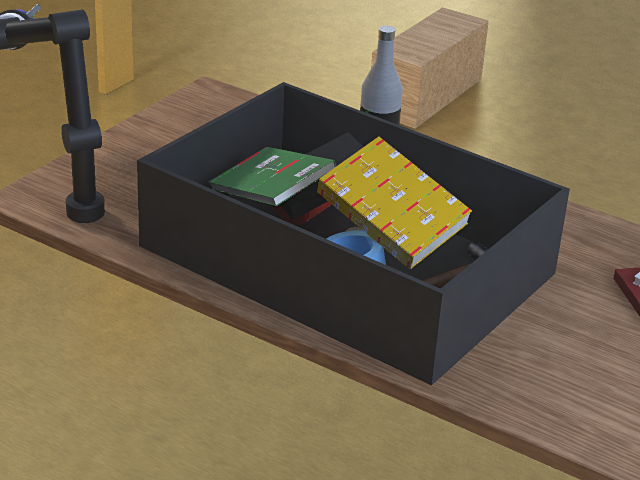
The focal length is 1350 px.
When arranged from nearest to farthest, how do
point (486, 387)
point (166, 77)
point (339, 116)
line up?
1. point (486, 387)
2. point (339, 116)
3. point (166, 77)

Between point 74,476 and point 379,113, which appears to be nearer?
point 379,113

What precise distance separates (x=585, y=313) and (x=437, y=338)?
35.1 centimetres

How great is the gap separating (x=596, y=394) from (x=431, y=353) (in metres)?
0.263

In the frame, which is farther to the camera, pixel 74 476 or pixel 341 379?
pixel 341 379

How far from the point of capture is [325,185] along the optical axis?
2.170m

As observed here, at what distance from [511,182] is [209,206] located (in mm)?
518

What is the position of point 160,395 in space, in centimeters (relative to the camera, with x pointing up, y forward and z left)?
(-38.5, 333.4, 39.5)

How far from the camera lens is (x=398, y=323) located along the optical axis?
2.037m

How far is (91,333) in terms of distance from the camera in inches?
139.16

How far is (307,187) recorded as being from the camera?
2312 millimetres

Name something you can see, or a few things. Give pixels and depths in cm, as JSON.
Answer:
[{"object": "book", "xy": [272, 175], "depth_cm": 229.1}]

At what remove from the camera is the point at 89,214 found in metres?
2.378

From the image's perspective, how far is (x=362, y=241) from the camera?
86.19 inches

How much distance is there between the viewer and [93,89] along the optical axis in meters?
4.732

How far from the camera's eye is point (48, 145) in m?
4.376

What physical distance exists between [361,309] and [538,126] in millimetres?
2726

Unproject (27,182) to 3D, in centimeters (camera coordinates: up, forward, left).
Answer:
(10.7, 249.9, 54.2)
